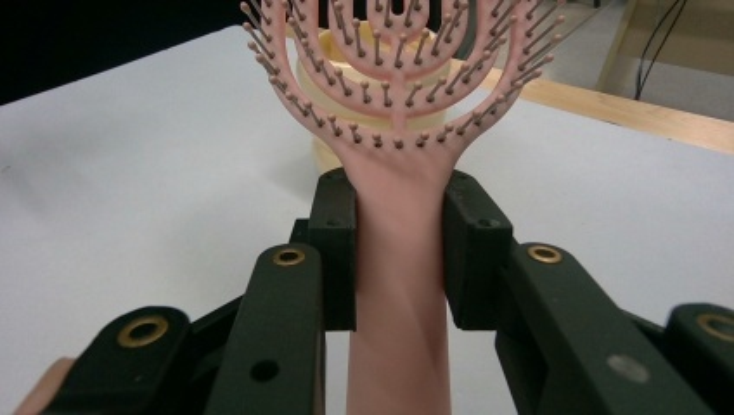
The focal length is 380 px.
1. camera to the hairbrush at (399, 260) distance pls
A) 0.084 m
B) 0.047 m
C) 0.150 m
A)
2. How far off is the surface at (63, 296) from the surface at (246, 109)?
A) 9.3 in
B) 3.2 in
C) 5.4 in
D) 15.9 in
A)
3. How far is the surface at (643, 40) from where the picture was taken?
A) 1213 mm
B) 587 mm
A)
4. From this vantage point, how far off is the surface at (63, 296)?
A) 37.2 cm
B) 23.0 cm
B)
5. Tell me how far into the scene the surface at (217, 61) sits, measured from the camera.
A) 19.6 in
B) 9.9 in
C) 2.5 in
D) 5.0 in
A)
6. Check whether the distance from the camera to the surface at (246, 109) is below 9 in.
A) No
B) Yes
A)
